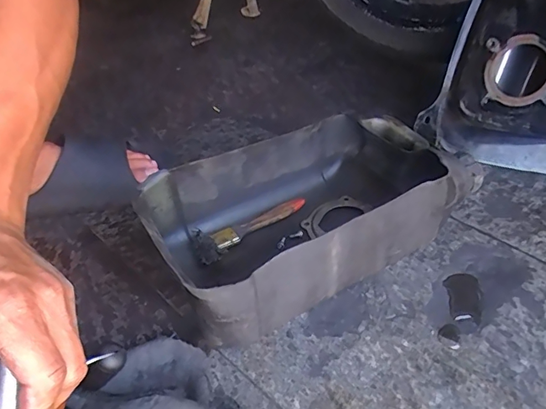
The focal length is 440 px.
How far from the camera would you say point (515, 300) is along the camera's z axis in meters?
0.428

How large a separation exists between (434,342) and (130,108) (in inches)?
23.55

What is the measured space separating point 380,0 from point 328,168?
36.6cm

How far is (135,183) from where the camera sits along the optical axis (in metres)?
0.552

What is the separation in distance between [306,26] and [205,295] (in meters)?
0.792

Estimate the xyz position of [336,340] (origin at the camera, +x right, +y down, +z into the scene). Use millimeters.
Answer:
(58, 125, 408)

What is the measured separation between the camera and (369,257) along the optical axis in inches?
16.38

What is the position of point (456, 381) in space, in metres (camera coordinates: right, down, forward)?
(0.154, 0.149, 0.373)

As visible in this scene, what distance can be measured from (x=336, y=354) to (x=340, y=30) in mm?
732

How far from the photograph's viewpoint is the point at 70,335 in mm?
263

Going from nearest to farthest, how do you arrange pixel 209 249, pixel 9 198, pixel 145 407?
pixel 9 198 → pixel 145 407 → pixel 209 249

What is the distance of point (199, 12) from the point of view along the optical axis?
942 mm

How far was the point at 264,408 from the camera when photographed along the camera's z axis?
1.200 feet

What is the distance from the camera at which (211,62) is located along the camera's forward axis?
89.1 centimetres

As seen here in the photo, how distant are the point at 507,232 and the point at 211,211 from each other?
1.094 ft

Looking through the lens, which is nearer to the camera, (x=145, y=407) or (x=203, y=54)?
(x=145, y=407)

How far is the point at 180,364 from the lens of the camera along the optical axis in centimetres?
38.8

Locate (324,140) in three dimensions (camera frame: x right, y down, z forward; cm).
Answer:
(6.3, -7.8, 54.4)

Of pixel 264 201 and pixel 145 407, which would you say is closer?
pixel 145 407

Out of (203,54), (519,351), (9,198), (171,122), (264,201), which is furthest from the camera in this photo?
(203,54)

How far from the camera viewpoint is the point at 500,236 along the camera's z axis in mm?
493

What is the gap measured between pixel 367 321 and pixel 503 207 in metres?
0.238
